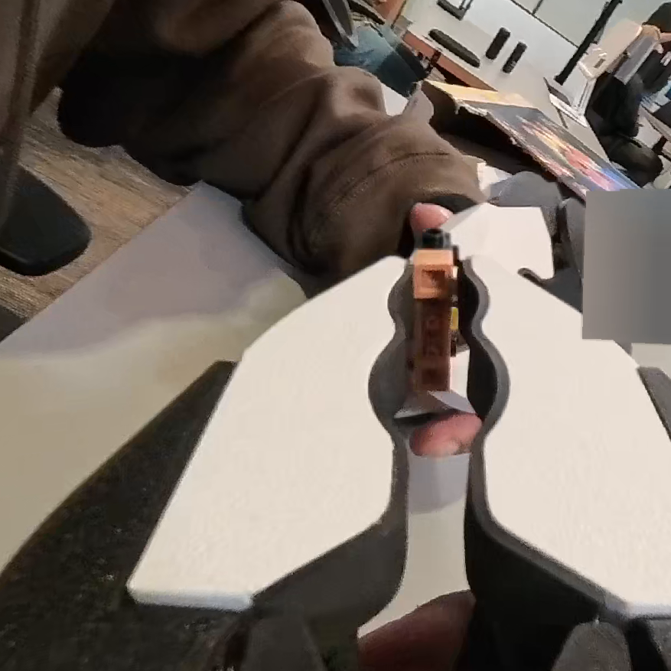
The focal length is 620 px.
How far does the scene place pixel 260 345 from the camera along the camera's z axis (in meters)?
0.10

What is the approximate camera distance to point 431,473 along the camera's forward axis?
0.942 ft

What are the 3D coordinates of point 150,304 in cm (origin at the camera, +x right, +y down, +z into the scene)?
(-7.6, -1.4, 28.5)

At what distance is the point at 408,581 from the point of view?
23.6 centimetres

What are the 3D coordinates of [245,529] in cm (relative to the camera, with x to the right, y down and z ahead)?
(-0.9, 2.2, 7.4)

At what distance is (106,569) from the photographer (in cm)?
7.2

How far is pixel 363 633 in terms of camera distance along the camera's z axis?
0.712 feet

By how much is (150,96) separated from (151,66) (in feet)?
0.06

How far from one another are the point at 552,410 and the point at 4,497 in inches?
6.81

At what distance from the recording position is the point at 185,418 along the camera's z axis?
9.0cm

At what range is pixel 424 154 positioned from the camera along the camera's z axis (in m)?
0.32

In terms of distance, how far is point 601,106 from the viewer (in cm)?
379.0

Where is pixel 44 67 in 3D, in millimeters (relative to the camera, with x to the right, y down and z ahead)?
(-124, -120, 293)

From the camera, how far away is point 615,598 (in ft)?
0.20
